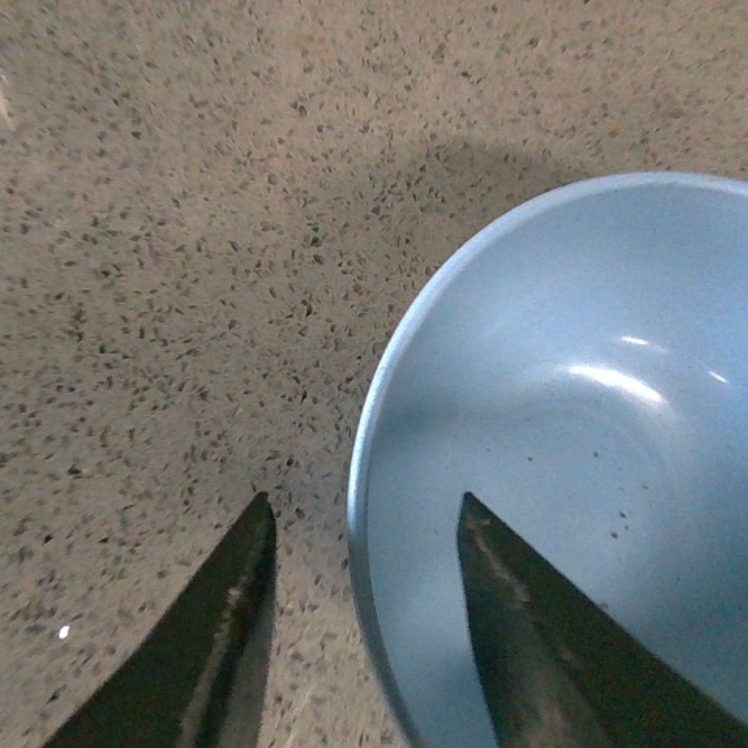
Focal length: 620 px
Which side of the fingers is the blue bowl at (583, 452) on, and how far over? Tell me briefly. About 63 millimeters right.
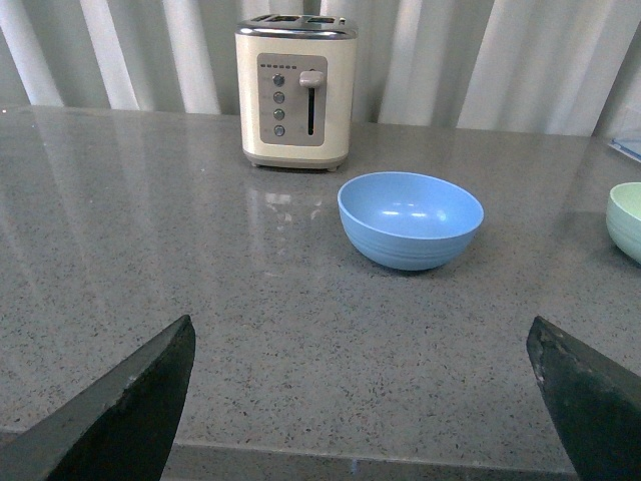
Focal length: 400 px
Which side of the fingers is the blue bowl at (411, 219) on, and how far over? Tell me briefly. About 91 millimeters right.
